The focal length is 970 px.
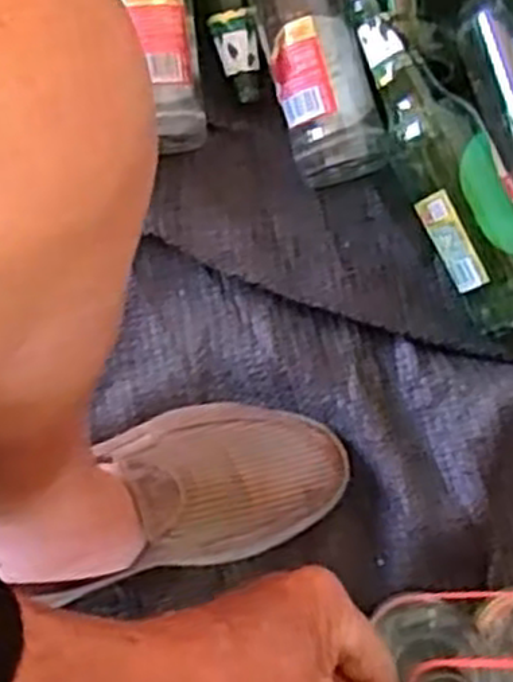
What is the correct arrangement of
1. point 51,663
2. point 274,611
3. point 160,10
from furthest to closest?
1. point 160,10
2. point 274,611
3. point 51,663

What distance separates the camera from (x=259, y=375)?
0.696m

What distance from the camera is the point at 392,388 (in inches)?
27.37

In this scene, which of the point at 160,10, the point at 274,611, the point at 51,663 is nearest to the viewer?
the point at 51,663

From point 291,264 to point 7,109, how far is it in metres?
0.501

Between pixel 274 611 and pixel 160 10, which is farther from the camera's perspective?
pixel 160 10

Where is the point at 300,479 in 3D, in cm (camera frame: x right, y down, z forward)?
(3.0, 9.2, 64.8)

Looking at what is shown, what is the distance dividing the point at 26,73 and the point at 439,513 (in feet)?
1.620

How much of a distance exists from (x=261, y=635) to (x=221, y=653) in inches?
0.77

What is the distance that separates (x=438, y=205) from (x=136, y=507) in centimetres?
28.8

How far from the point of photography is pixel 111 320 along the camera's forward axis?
13.57 inches

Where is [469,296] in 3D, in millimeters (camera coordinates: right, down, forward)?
(149, -32, 676)

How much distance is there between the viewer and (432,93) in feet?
2.213

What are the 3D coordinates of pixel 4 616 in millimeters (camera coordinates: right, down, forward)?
(-81, 89, 317)

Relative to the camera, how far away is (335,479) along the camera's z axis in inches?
25.96

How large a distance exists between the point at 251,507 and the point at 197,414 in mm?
77

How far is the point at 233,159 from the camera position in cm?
74.7

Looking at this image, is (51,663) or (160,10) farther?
(160,10)

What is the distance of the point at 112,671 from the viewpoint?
13.40 inches

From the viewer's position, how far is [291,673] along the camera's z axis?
385 mm

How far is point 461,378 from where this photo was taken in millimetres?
686

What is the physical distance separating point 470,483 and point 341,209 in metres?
0.229
